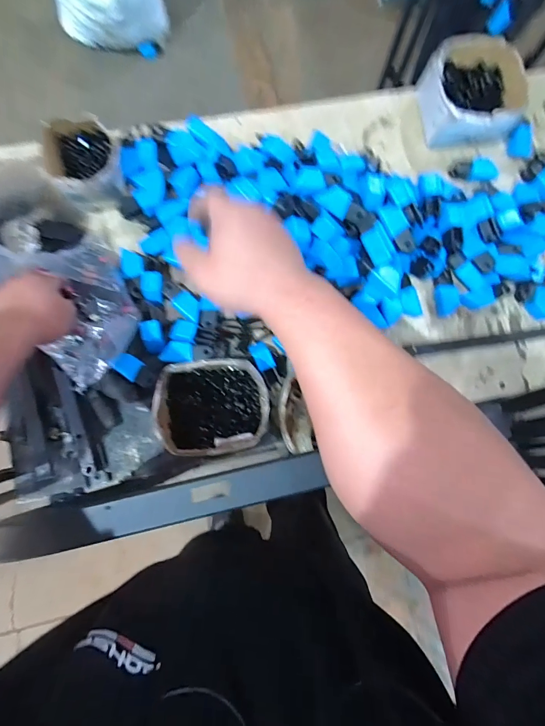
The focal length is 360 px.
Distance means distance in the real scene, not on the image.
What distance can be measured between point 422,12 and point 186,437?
1.240m

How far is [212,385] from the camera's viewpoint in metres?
0.575

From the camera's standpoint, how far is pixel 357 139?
26.83 inches

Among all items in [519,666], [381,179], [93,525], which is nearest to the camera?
[519,666]

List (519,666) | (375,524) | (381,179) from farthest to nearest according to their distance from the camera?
1. (381,179)
2. (375,524)
3. (519,666)

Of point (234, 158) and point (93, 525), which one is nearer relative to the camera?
point (93, 525)

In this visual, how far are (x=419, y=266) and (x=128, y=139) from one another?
0.552m

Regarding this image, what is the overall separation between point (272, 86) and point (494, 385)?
180.5 cm

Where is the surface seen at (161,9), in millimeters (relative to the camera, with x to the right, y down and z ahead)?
(-472, -1510, 1529)

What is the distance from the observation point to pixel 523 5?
2.092ft

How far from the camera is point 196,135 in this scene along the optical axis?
623 mm

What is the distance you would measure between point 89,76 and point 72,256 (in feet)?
5.160

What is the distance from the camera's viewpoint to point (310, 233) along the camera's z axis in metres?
0.564

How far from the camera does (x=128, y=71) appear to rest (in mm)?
1613

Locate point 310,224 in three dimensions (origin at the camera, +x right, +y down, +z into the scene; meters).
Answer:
(0.058, -0.216, 0.558)

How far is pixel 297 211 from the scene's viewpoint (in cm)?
56.0

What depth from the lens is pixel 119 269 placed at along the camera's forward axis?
0.595 m

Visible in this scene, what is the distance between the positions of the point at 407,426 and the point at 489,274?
1.729 ft

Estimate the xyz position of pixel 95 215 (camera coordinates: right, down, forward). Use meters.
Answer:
(-0.311, -0.260, 0.631)

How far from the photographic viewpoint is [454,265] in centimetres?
62.1

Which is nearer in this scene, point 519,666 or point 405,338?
point 519,666

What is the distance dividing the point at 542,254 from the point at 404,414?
64.7cm

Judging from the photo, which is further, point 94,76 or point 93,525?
point 94,76
